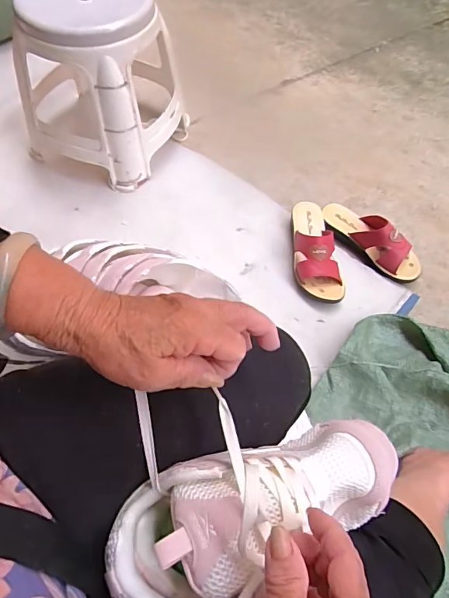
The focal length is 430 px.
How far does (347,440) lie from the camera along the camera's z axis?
34.1 cm

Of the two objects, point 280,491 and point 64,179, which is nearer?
point 280,491

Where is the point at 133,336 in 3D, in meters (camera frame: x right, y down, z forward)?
(-0.054, 0.022, 0.254)

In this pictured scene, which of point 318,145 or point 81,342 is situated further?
point 318,145

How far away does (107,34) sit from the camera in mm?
729

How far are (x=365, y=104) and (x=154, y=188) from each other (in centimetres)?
62.1

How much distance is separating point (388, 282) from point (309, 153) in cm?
38.1

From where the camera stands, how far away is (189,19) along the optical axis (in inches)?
50.63

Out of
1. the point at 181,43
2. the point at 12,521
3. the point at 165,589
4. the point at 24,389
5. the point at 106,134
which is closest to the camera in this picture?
the point at 12,521

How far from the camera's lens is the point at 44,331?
0.828ft

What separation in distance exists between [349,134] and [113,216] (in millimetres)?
610

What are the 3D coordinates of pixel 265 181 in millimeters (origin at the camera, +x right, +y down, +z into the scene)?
(91, -262, 962)

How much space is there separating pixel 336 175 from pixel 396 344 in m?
0.42

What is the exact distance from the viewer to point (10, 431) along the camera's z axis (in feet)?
1.07

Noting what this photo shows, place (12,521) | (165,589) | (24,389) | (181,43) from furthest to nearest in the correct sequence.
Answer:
(181,43) > (24,389) > (165,589) > (12,521)

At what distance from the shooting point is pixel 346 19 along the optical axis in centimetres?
133.3

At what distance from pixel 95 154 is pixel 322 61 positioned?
29.25 inches

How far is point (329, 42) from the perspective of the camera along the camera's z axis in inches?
49.79

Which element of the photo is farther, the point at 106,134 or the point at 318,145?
the point at 318,145

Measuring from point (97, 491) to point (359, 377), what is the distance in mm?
496

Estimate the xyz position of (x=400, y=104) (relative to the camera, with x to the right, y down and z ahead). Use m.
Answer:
(0.466, -0.515, 1.146)

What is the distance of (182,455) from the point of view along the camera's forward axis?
0.33 metres

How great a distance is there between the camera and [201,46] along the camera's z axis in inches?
50.03
